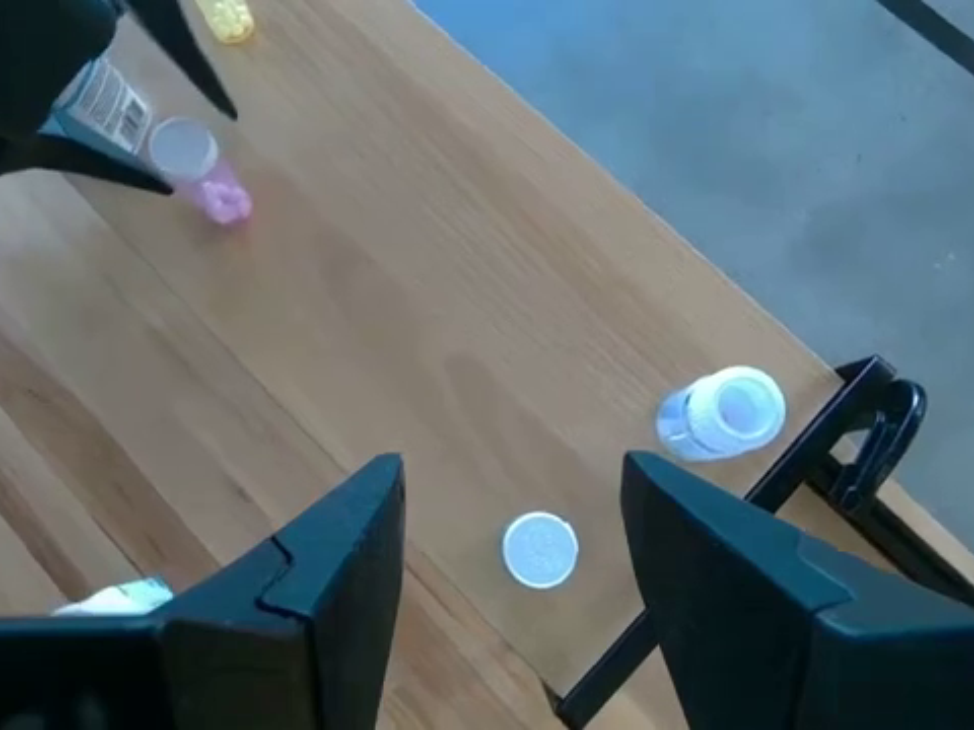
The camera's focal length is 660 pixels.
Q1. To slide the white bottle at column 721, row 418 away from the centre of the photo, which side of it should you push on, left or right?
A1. Left

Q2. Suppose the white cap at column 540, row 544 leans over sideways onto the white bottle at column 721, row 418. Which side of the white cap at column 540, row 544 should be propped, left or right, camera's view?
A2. Right

